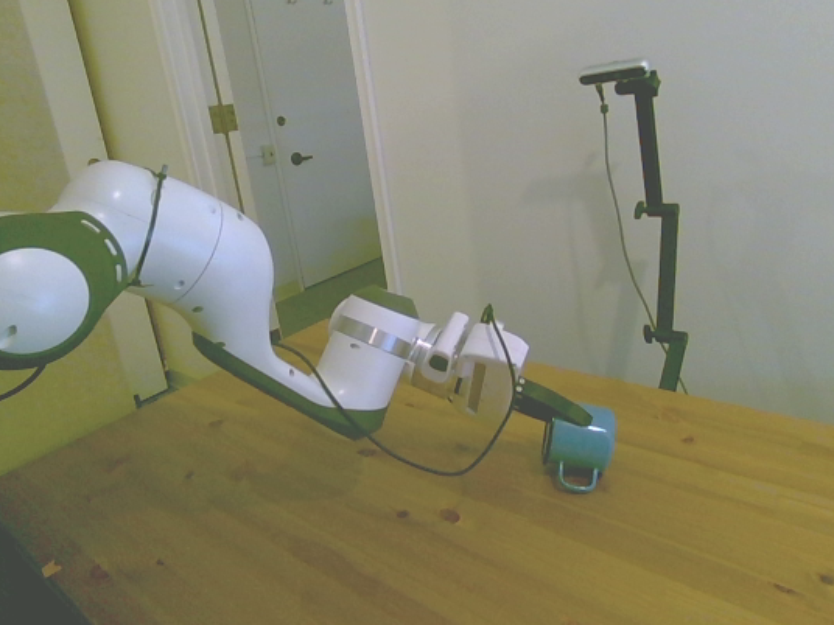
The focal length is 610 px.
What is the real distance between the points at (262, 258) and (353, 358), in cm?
17.4
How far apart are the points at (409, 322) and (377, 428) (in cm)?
12.5
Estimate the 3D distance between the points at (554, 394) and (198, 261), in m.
0.456
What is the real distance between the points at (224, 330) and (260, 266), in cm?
6.9
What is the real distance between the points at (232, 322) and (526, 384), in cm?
37.1
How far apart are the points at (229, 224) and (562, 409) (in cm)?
45.3
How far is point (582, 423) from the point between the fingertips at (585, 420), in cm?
1.5
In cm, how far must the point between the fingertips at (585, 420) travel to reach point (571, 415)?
2.5
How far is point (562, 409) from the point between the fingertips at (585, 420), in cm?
3.6
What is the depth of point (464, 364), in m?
0.736
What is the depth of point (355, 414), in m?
0.680
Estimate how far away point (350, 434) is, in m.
0.687
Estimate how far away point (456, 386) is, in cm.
77.6
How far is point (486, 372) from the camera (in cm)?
74.1
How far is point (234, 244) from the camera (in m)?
0.557
